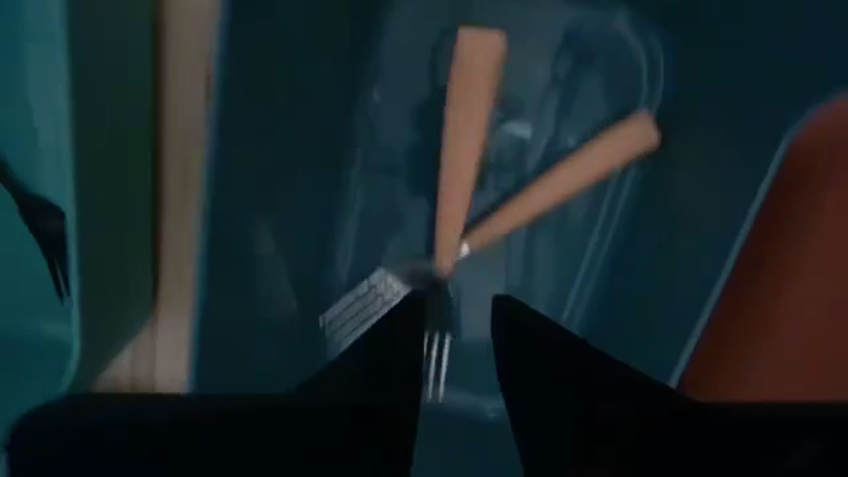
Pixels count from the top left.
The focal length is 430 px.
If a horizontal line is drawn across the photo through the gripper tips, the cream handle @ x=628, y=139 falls above it.
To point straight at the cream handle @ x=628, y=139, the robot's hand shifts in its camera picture up.
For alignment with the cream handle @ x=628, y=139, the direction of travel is right.
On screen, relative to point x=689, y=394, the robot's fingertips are higher.
